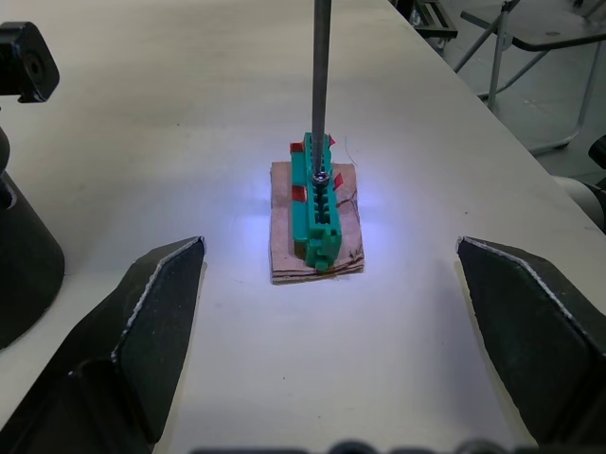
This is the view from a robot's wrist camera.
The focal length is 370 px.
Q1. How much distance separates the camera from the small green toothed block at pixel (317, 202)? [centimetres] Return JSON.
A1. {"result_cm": 10.0}

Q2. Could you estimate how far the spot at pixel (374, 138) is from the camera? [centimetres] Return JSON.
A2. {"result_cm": 14.0}

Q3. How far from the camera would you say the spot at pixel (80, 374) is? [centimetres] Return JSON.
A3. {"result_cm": 5.6}

